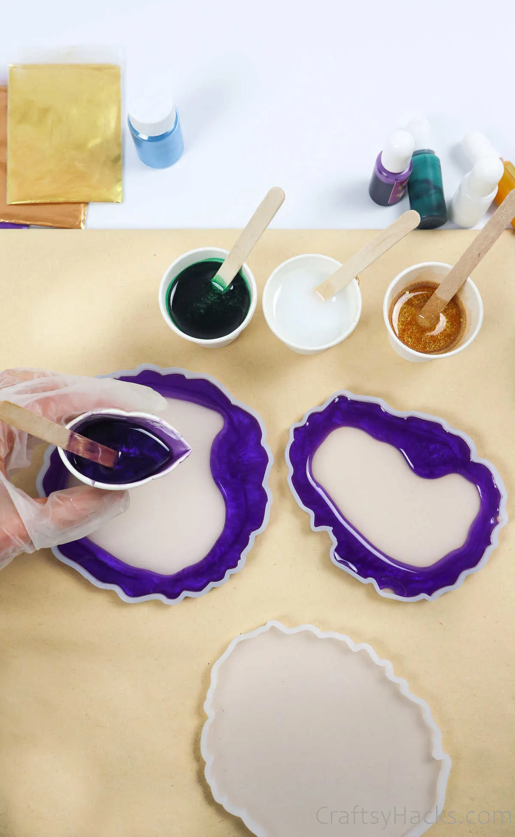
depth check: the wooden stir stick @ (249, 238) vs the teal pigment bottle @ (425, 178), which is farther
The teal pigment bottle

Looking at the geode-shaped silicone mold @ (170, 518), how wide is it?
0.128 m

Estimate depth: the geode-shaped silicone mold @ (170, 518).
0.409 m

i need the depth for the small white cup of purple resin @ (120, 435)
0.377 m

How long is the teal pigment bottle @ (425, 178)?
0.065 m

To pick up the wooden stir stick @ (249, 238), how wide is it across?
0.009 m

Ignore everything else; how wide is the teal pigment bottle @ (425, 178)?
0.020 m

